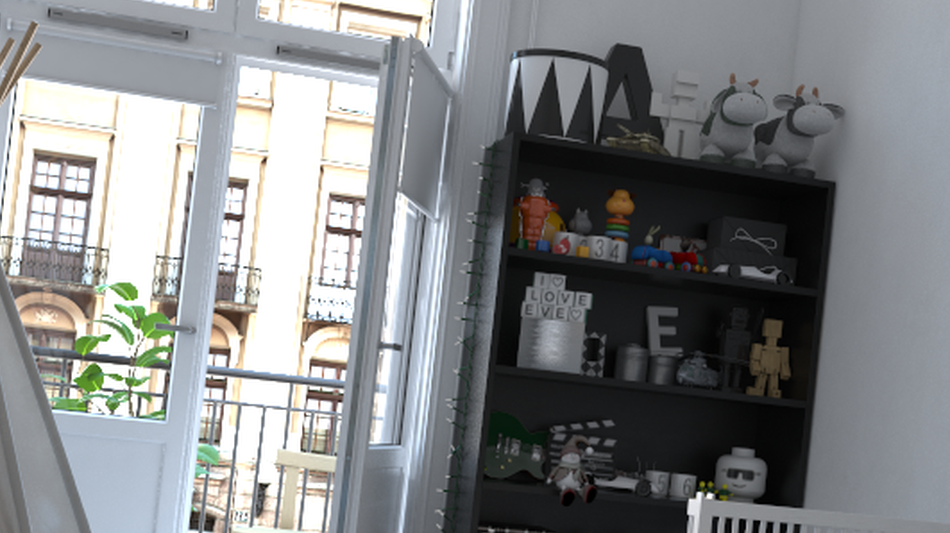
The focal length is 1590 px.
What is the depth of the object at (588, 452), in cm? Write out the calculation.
Edges: (546, 446), (616, 446)
True size ≈ 19.4 cm
Size in pixels = 616 − 546 = 70 px
Distance from the camera = focal length × true size / size in pixels = 1590 × 19.4 / 70 = 440.7 cm
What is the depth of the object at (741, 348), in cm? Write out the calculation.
Edges: (744, 306), (724, 389)
True size ≈ 23.9 cm
Size in pixels = √((744 − 724)² + (389 − 306)²) = 85 px
Distance from the camera = focal length × true size / size in pixels = 1590 × 23.9 / 85 = 447.1 cm
